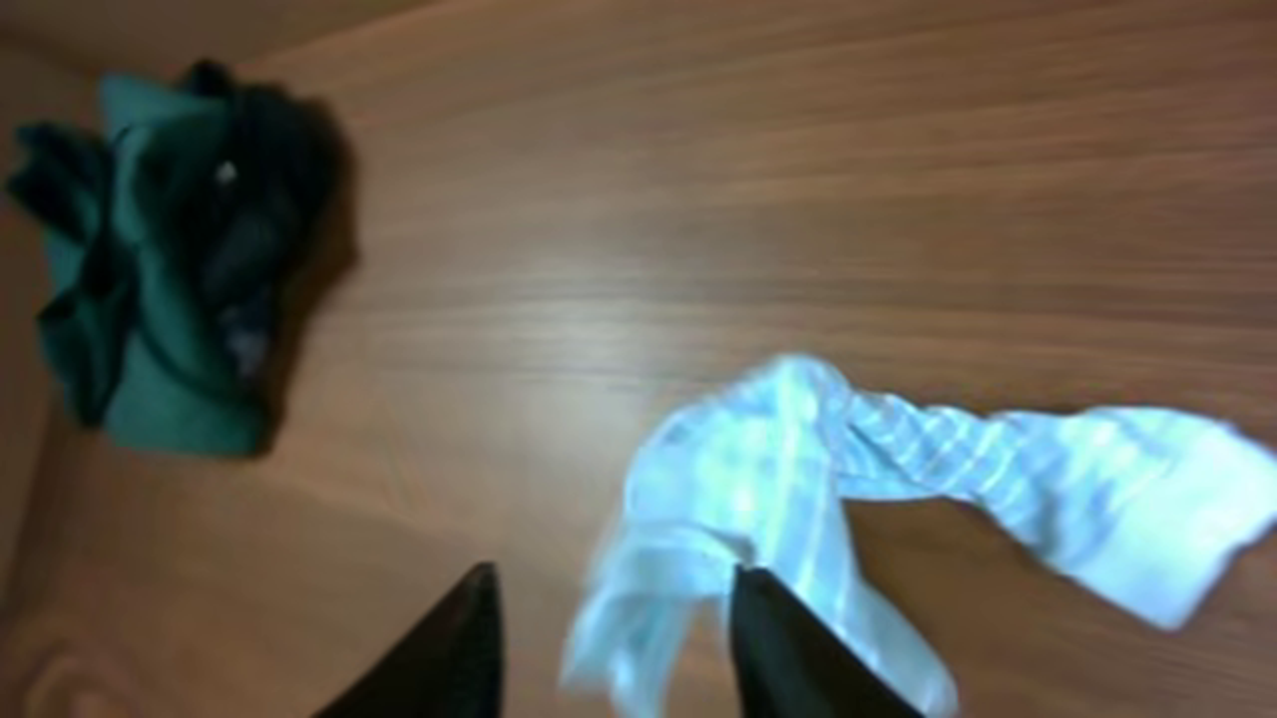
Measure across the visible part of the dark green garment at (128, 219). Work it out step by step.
True size ≈ 27.1 cm
Edges: (112, 78), (156, 448)
Size in the image = √((156 - 112)² + (448 - 78)²) = 373 px
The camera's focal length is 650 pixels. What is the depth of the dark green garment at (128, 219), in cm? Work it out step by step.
Depth = focal length · true size / size in the image = 650 · 27.1 / 373 = 47.2 cm
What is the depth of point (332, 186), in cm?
51.0
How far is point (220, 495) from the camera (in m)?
0.514
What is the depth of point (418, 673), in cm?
6.2
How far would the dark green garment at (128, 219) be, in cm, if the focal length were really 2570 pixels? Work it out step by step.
Depth = focal length · true size / size in the image = 2570 · 27.1 / 373 = 186.7 cm
